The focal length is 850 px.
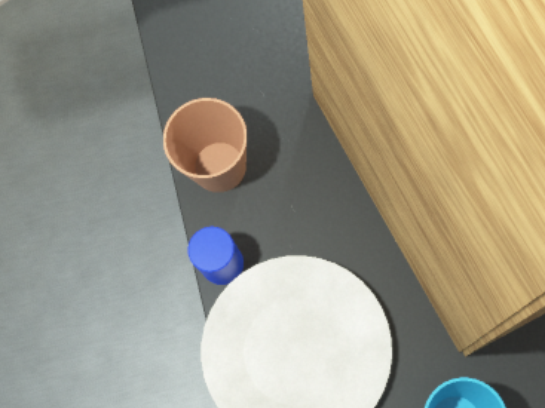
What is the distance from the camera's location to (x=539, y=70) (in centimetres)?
37.3

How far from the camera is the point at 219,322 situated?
958 millimetres

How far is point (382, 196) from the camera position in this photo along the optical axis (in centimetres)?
92.0

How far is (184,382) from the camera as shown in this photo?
1.657 meters

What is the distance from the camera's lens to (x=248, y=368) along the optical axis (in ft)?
3.134

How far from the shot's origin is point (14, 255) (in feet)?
5.753

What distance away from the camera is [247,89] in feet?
3.431

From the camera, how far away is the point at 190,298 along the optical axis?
169.8 centimetres

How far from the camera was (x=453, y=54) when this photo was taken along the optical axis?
0.471m
